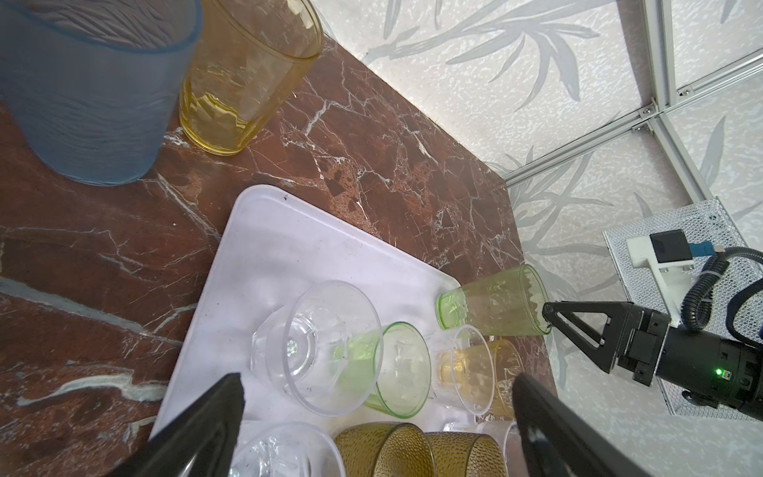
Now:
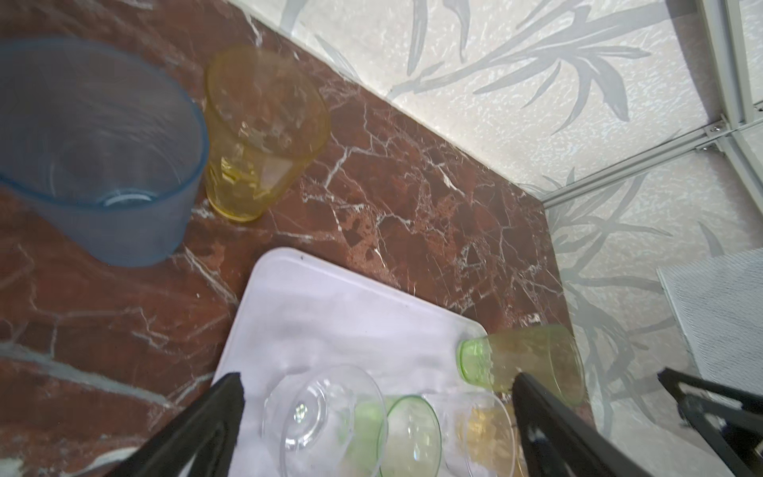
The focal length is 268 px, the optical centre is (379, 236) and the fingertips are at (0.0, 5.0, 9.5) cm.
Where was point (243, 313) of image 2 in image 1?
[225, 247]
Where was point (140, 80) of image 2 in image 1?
out of view
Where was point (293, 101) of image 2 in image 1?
[287, 9]
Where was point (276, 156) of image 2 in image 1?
[276, 50]
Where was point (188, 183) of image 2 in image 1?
[180, 47]
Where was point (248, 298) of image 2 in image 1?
[230, 232]
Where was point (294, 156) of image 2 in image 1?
[290, 54]
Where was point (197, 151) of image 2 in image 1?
[190, 18]
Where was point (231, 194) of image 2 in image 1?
[208, 122]
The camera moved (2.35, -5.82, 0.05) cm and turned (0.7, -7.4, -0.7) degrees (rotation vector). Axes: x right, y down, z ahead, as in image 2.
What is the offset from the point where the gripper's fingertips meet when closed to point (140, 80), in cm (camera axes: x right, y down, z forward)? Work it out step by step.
Match in image 1: out of view, so can't triangulate
Depth: about 14.6 cm
Right of the camera: about -13.1 cm
Down from the camera: about -8.0 cm
From the fingertips = (right, down, depth) - fingertips = (-13.1, -8.0, 14.6) - (0.0, 5.0, 9.5) = (-13.1, -13.0, 5.1) cm
Is that point where the fingertips would close? no
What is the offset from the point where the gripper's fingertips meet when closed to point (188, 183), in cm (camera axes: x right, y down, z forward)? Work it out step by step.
Match in image 1: (180, 47)
Lens distortion: small
Corrected for the turn = (180, 47) rotated by (-0.7, 7.4, 0.7) degrees = (233, 65)
Parallax in y = 65 - 183 = -118 px
Pixels from centre = 65 - 236 = -171 px
Depth = (focal length * move down - pixels from centre * move ahead) / parallax = (268 * (-5.82) - (-171) * 0.05) / (-118) = (-1559.76 - (-8.55)) / (-118) = -1551.21 / (-118) = 13.1 cm
Right of the camera = (x - centre x) * depth / focal length = (188 - 379) * 13.1 / 268 = -9.3 cm
Down from the camera = (y - centre y) * depth / focal length = (183 - 236) * 13.1 / 268 = -2.6 cm
From the fingertips = (right, down, depth) - fingertips = (-9.3, -2.6, 13.1) - (0.0, 5.0, 9.5) = (-9.3, -7.6, 3.6) cm
Is that point where the fingertips would close? no
